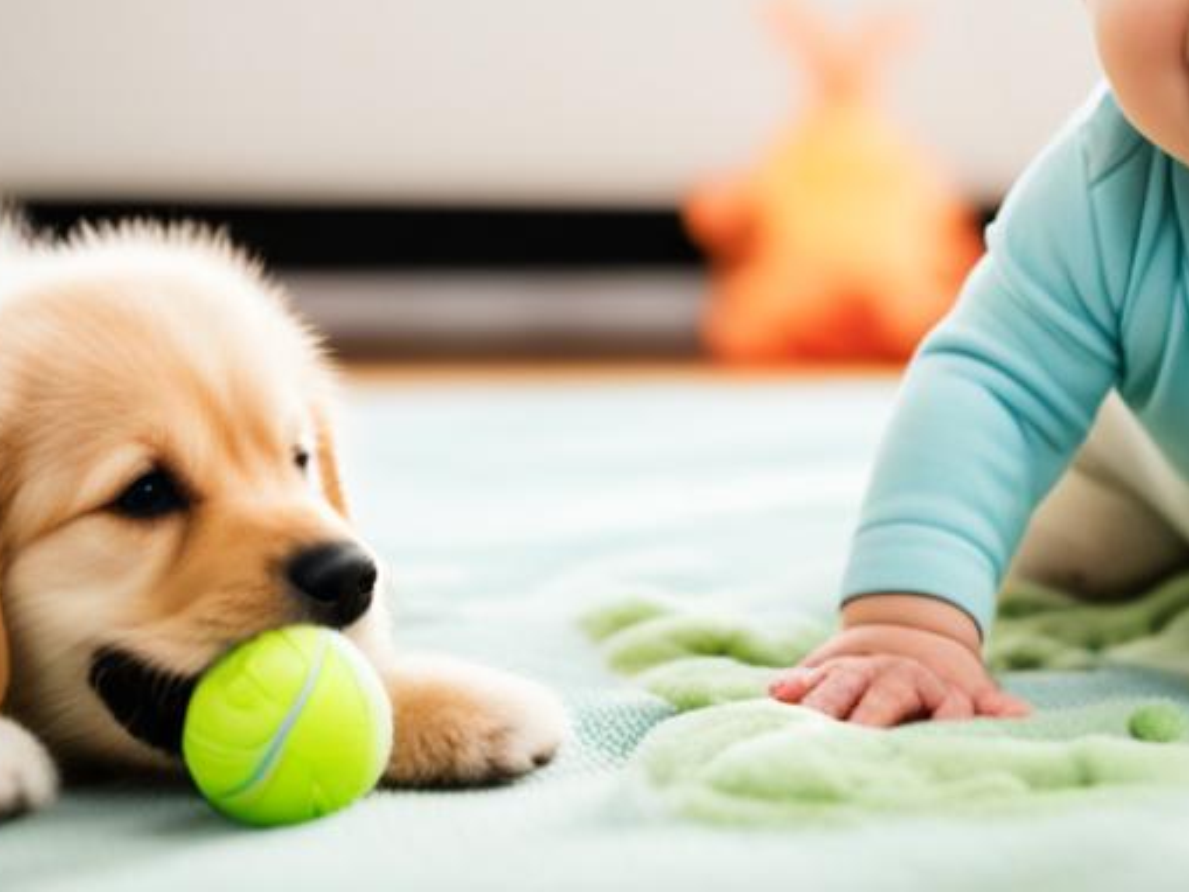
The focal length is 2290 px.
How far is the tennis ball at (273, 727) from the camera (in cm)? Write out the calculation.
Edges: (182, 730), (392, 728)
Real span ≈ 7.1 cm
Span in the image = √((392 − 182)² + (730 − 728)²) = 210 px
Depth = focal length × real span / span in the image = 2290 × 7.1 / 210 = 77.4 cm
